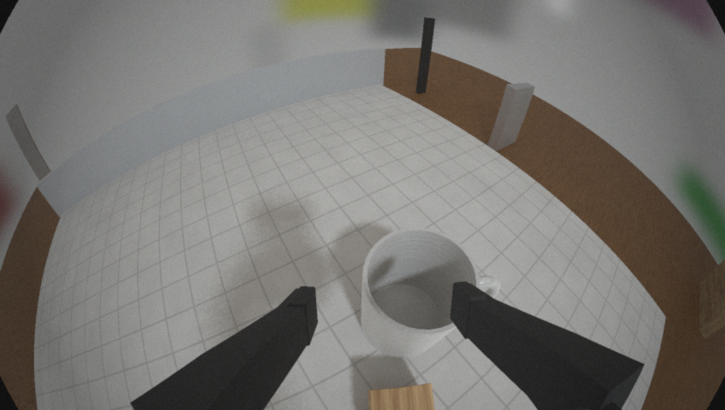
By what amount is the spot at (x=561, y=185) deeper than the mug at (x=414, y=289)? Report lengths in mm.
1416 mm

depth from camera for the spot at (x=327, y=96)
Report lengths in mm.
598 mm

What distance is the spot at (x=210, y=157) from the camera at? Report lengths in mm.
417 mm

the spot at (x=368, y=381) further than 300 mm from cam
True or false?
false

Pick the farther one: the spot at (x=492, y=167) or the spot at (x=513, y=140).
the spot at (x=513, y=140)

